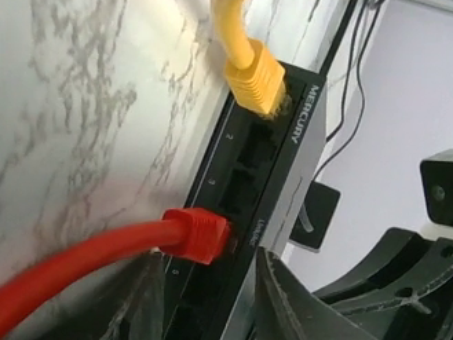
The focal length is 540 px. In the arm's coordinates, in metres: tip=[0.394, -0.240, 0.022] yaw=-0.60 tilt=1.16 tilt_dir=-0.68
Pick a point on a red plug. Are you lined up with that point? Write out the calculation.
Red plug: pixel (205, 241)
Going straight down, the gripper lands at: (187, 259)
Error right in the picture ≈ 0.000 m
Error up in the picture ≈ 0.014 m
Picture right, in the arm's axes = (cos(yaw), sin(yaw)) = (cos(-0.60), sin(-0.60)) = (0.825, -0.565)
Picture up, in the arm's axes = (-sin(yaw), cos(yaw)) = (0.565, 0.825)
Move = error right × picture right + error up × picture up = 0.000 × (0.825, -0.565) + 0.014 × (0.565, 0.825) = (0.008, 0.012) m
New position = tip + move = (0.394, -0.240) + (0.008, 0.012) = (0.402, -0.228) m
Distance to move = √(0.008² + 0.012²) = 0.014 m
Lined up (within 0.02 m)? 0.014 < 0.02, so yes
